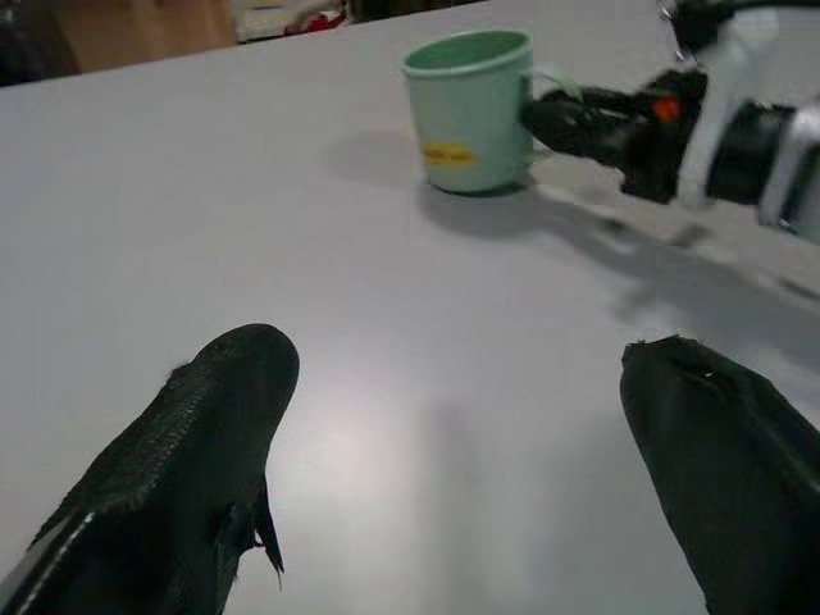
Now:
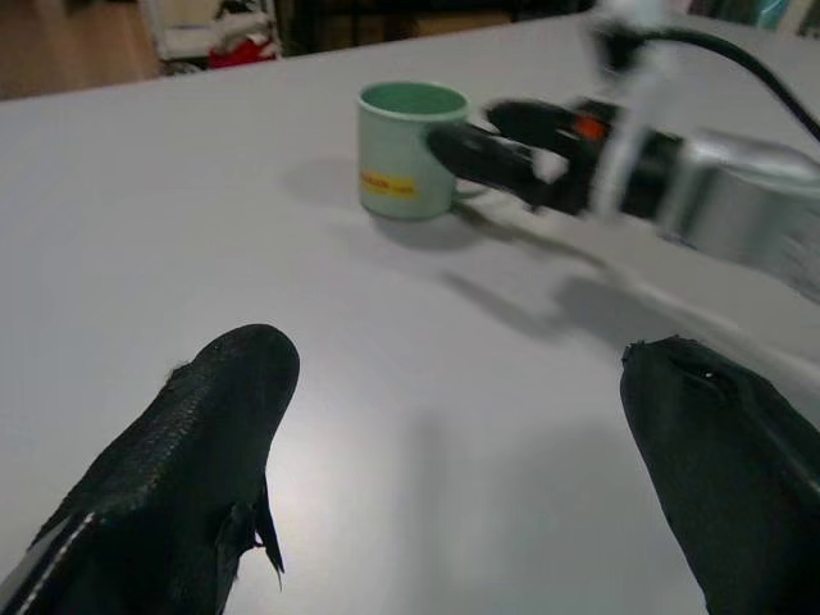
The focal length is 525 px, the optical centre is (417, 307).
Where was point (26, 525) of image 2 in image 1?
hidden
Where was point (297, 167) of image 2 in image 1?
[368, 132]
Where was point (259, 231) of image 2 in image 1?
[329, 194]
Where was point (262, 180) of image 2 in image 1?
[332, 145]
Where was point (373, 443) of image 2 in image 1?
[438, 403]
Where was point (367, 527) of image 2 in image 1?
[430, 484]
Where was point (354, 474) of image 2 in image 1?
[418, 432]
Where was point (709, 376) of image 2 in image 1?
on the gripper
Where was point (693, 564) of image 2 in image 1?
on the gripper
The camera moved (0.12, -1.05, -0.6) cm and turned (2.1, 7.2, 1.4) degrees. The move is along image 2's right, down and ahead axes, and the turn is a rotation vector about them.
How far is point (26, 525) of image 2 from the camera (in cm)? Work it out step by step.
Match in image 1: hidden, so can't triangulate
Estimated depth: about 19.5 cm
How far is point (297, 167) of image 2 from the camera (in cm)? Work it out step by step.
Match in image 1: (368, 132)
Lens distortion: small
Without the rotation = (368, 132) rotated by (-2.1, -7.2, -1.4) degrees = (297, 152)
Disparity in y = 152 - 167 = -15 px
Pixels from centre = 152 - 307 = -155 px
Depth = (focal length * move down - pixels from centre * move ahead) / disparity = (525 * (-1.05) - (-155) * (-0.6)) / (-15) = (-551.25 - 93) / (-15) = -644.25 / (-15) = 43.0 cm
